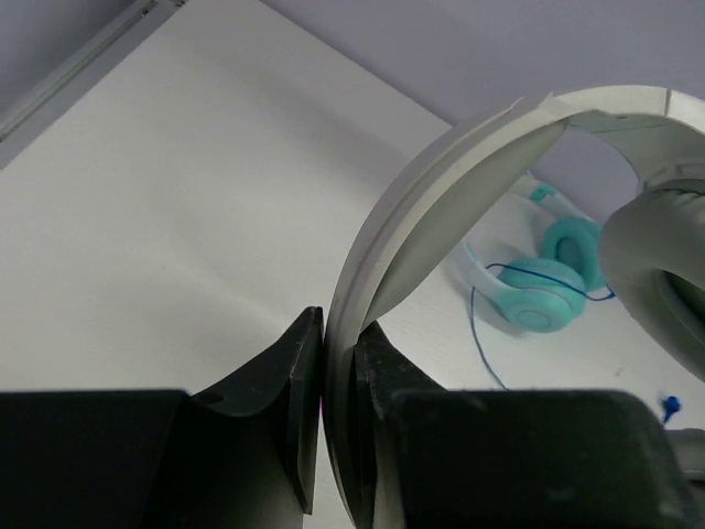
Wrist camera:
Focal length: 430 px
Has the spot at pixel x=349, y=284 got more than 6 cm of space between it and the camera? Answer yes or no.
yes
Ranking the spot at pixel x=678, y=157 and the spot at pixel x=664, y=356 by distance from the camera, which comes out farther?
the spot at pixel x=664, y=356
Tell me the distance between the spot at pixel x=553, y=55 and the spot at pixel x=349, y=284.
43.9 cm
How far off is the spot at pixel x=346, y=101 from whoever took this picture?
50.4 cm
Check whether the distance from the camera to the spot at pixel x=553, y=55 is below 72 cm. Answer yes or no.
yes
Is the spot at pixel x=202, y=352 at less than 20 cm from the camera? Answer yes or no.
no
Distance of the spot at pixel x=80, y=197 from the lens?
37.5 cm
